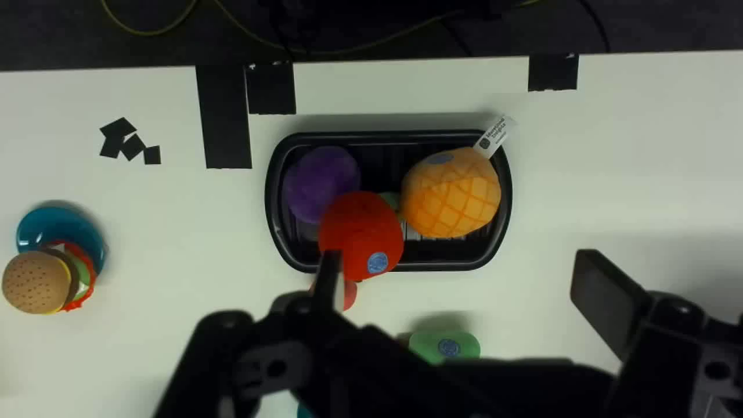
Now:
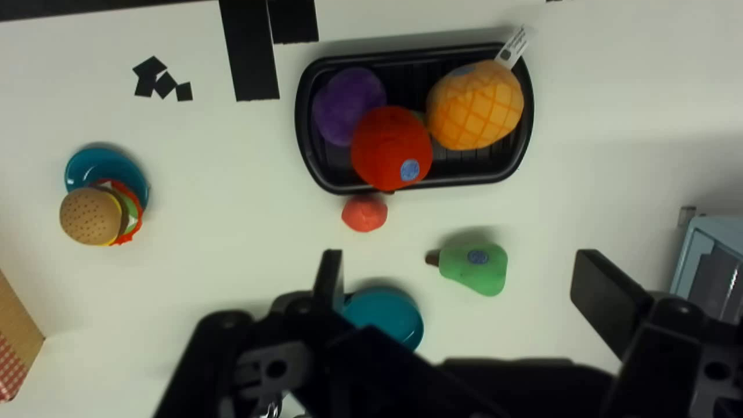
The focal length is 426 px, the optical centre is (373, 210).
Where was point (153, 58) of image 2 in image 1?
[122, 119]
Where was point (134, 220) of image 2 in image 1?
[85, 287]
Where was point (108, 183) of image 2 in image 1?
[61, 246]
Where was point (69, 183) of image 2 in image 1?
[22, 244]
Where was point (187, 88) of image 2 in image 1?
[156, 152]
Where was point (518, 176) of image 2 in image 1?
[494, 263]
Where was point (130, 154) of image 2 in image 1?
[88, 215]
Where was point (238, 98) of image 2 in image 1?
[208, 166]
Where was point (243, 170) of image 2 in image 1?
[208, 239]
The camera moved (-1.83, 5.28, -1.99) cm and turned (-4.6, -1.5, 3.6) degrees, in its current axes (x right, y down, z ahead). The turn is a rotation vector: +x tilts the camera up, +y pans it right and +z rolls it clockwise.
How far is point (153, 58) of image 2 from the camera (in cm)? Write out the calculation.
In image 1: (122, 119)
Lens distortion: small
Corrected for the turn = (122, 119) rotated by (4.6, 1.5, -3.6) degrees = (126, 100)
Shift in y = 100 - 58 = 42 px
Pixels from centre = 100 - 210 = -110 px
Depth = (focal length * move down - pixels from centre * move ahead) / shift = (426 * 5.28 - (-110) * (-1.99)) / 42 = (2249.28 - 218.9) / 42 = 2030.38 / 42 = 48.3 cm
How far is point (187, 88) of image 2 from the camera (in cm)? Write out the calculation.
In image 1: (156, 152)
Lens distortion: small
Corrected for the turn = (156, 152) rotated by (4.6, 1.5, -3.6) degrees = (163, 131)
Shift in y = 131 - 88 = 43 px
Pixels from centre = 131 - 210 = -79 px
Depth = (focal length * move down - pixels from centre * move ahead) / shift = (426 * 5.28 - (-79) * (-1.99)) / 43 = (2249.28 - 157.21) / 43 = 2092.07 / 43 = 48.7 cm
